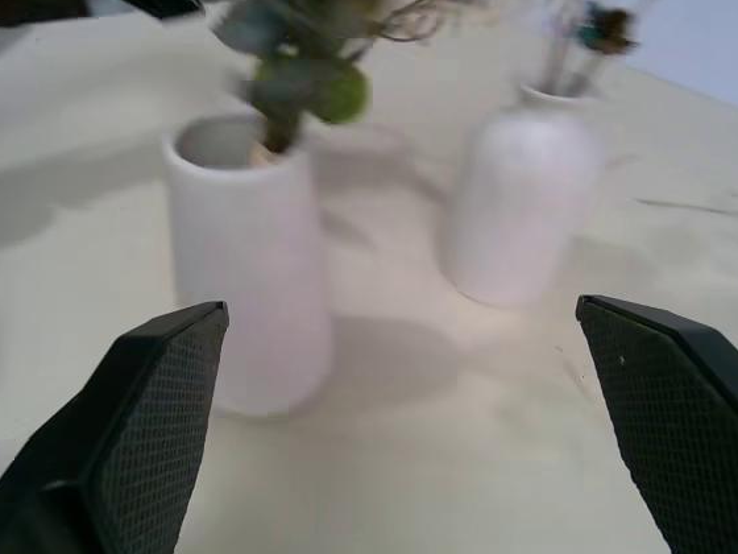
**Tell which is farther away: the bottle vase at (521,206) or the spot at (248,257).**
bottle vase

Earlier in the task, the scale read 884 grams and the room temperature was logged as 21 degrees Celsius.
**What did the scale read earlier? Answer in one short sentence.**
The scale read 884 grams.

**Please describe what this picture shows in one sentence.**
Two white vases holding plant stems stand on a pale surface, with a gripper's two black fingers in the foreground.

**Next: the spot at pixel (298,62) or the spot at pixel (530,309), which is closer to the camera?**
spot at pixel (298,62)

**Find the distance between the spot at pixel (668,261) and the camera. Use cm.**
36.6

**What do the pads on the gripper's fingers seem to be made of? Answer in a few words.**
Textured black rubber

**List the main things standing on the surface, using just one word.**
Vases

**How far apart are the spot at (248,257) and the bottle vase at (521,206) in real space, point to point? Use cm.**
15.2

